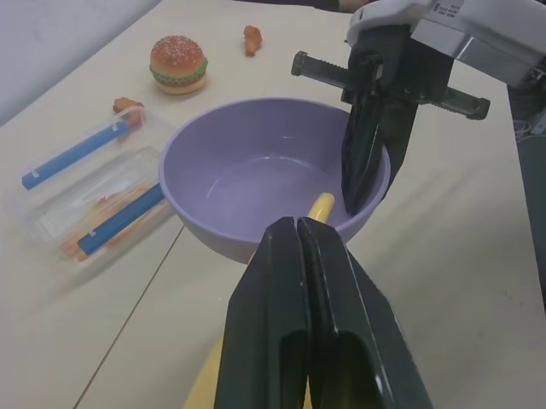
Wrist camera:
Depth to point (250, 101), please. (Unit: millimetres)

222 millimetres

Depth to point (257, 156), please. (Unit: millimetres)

236 millimetres

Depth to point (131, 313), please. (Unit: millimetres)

325 millimetres

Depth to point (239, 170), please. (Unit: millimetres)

229 millimetres

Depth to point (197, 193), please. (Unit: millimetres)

205 millimetres

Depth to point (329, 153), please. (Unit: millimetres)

226 millimetres

